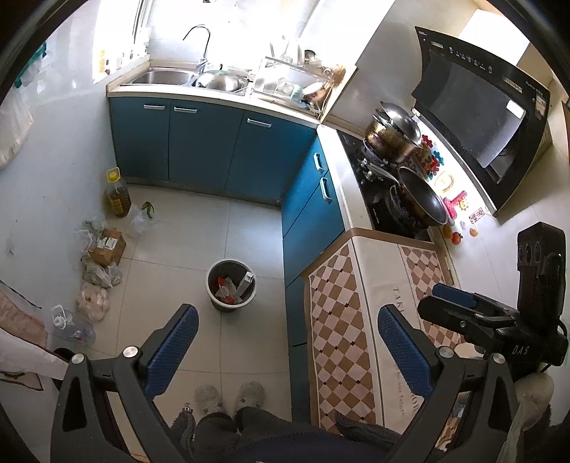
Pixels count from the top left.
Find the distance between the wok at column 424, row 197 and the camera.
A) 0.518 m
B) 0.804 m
B
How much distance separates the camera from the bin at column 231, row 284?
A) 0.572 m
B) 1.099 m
B
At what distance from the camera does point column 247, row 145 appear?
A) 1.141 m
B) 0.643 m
A
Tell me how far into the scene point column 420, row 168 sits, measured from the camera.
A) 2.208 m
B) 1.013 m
B
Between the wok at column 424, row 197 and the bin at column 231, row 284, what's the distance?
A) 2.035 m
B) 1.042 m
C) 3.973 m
B
